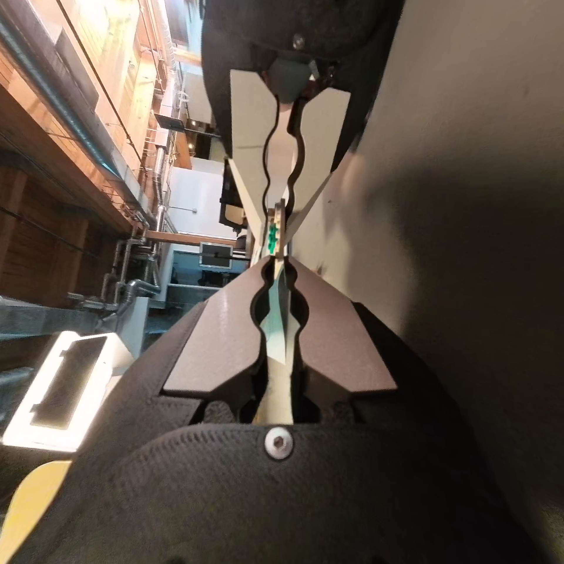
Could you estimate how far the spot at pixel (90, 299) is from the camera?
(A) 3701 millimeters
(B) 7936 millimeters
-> A
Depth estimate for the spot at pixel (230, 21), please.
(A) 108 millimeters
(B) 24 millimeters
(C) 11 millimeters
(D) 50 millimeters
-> A
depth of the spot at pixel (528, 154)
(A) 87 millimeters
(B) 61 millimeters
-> B
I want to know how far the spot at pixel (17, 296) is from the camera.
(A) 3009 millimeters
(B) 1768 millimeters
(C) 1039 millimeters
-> A
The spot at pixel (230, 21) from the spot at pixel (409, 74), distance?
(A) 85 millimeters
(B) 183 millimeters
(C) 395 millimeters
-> A
